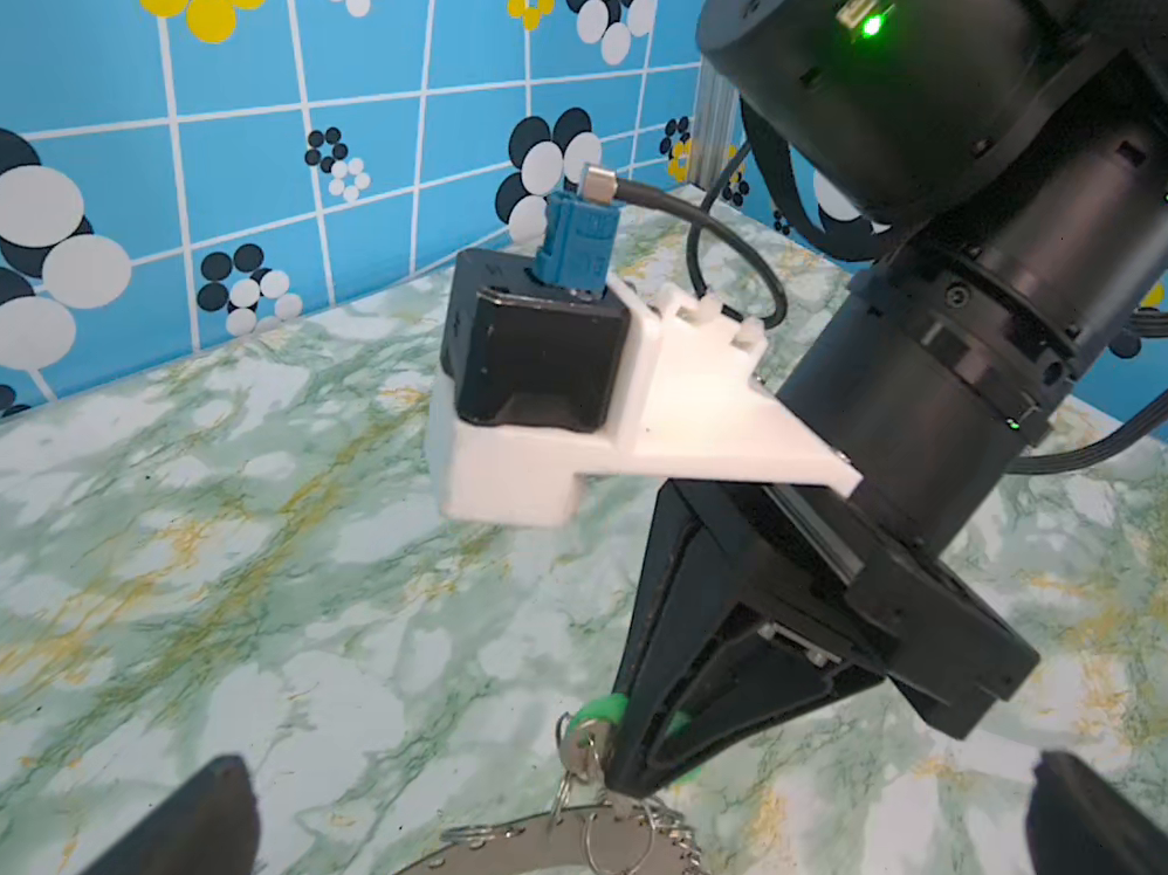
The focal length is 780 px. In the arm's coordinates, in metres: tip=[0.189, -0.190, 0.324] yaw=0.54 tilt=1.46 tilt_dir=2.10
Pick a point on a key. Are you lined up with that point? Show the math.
Key: at (576, 732)
Spot straight below the gripper: below the picture
Offset right in the picture ≈ -0.002 m
Offset up in the picture ≈ 0.075 m
Picture right, in the arm's axes = (cos(yaw), sin(yaw)) = (cos(0.54), sin(0.54)) = (0.858, 0.514)
Picture up, in the arm's axes = (-sin(yaw), cos(yaw)) = (-0.514, 0.858)
Move = offset right × picture right + offset up × picture up = -0.002 × (0.858, 0.514) + 0.075 × (-0.514, 0.858) = (-0.040, 0.063) m
New position = tip + move = (0.189, -0.190) + (-0.040, 0.063) = (0.149, -0.127) m
Length of the move = √((-0.040)² + 0.063²) = 0.075 m
Lined up (within 0.02 m)? 0.075 ≥ 0.02, so no
